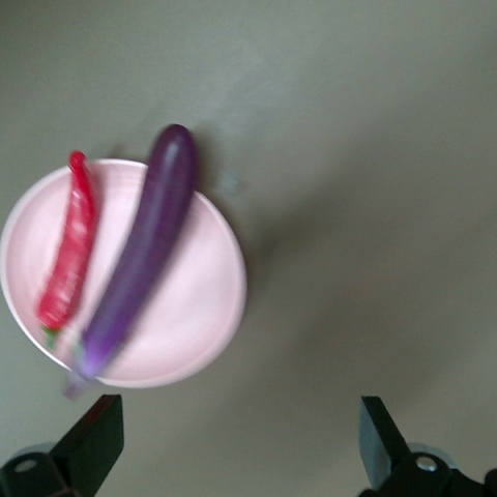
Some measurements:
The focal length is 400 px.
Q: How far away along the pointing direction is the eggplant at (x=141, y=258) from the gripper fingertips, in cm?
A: 15.1 centimetres from the fingertips.
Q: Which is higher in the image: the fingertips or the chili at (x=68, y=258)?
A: The chili at (x=68, y=258) is higher in the image.
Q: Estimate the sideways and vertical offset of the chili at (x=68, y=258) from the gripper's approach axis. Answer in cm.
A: Go 15.4 centimetres left and 4.3 centimetres up.
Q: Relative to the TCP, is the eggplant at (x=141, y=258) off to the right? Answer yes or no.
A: no
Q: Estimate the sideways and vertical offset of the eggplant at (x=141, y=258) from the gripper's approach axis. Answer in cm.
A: You'd move 8.8 centimetres left and 4.5 centimetres up.
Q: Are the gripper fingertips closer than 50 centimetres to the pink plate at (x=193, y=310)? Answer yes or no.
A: yes
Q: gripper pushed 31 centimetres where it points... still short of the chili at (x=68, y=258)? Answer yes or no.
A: no
